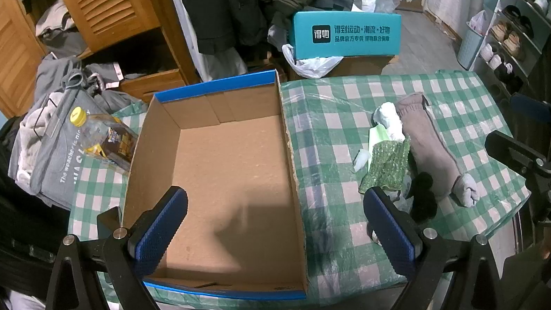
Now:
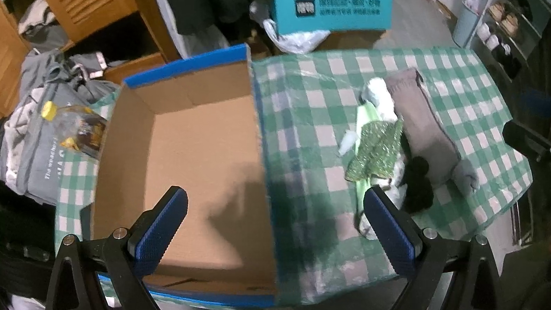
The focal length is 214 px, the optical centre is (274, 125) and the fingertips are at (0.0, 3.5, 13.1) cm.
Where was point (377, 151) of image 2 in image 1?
[388, 167]
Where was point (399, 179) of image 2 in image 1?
[406, 192]
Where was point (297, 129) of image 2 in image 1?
[317, 148]
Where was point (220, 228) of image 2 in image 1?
[245, 234]
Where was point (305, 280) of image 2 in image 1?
[323, 283]
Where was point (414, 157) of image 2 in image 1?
[420, 173]
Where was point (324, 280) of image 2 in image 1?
[340, 282]
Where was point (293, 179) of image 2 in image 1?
[314, 191]
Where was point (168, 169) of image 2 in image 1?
[193, 180]
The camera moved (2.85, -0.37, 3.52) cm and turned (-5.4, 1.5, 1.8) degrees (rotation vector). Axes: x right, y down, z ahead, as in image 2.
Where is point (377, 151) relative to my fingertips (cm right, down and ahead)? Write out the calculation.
Same point in image 1: (388, 167)
Lens distortion: too large to triangulate
Depth ~ 26.2 cm
Right of the camera ~ 13.8 cm
Down from the camera ~ 3.5 cm
Offset = (right, down, depth) - fingertips = (13.8, 3.5, 26.2) - (0.0, 3.5, 13.1) = (13.8, 0.0, 13.1) cm
Between the fingers? no
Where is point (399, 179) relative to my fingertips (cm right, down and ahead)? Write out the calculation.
Same point in image 1: (406, 192)
Lens distortion: too large to triangulate
Depth ~ 24.9 cm
Right of the camera ~ 17.0 cm
Down from the camera ~ 7.4 cm
Offset = (right, down, depth) - fingertips = (17.0, 7.4, 24.9) - (0.0, 3.5, 13.1) = (17.0, 3.9, 11.8) cm
Between the fingers? no
